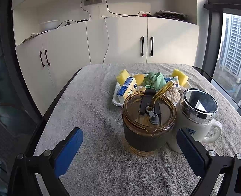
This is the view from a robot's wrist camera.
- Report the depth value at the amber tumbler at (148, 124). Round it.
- 15 cm.
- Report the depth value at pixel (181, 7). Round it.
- 63 cm.
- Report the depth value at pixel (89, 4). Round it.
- 77 cm.
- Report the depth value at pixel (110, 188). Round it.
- 16 cm.
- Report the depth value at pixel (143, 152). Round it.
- 20 cm.
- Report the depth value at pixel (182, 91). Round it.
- 34 cm.
